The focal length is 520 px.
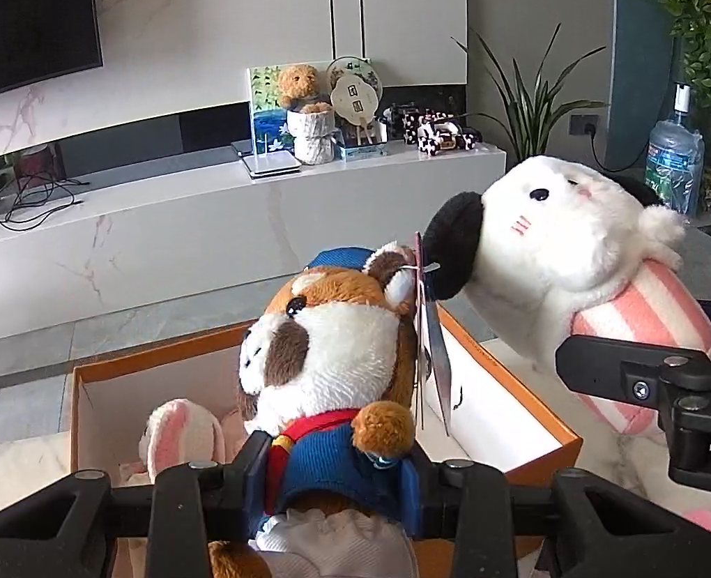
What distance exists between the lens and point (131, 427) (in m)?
0.39

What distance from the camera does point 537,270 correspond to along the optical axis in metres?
0.15

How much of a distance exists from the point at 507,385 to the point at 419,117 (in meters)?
1.50

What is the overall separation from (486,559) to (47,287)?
4.916 ft

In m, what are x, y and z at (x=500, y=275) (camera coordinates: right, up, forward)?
(0.047, 0.005, 0.164)

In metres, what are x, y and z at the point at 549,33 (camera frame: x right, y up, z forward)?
(0.761, 1.003, 1.755)

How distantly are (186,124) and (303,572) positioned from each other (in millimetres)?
1584

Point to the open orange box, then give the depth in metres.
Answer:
(555, 436), 0.295 metres

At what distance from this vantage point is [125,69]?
4.342 feet

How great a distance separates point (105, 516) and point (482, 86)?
6.318ft

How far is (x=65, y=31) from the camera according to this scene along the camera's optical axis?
1108 mm

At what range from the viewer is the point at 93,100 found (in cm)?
132.8

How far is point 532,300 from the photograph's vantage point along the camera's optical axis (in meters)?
0.16

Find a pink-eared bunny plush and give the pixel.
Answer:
(182, 436)

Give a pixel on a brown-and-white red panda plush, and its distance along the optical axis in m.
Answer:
[332,355], 0.137 m

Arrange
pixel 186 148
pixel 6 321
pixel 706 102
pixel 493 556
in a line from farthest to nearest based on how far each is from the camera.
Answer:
pixel 706 102, pixel 186 148, pixel 6 321, pixel 493 556

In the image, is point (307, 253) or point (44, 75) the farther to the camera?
point (307, 253)

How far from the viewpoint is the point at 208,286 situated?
1.47 metres

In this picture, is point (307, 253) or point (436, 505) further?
point (307, 253)

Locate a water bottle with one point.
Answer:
(673, 160)

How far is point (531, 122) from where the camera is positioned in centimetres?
165.3
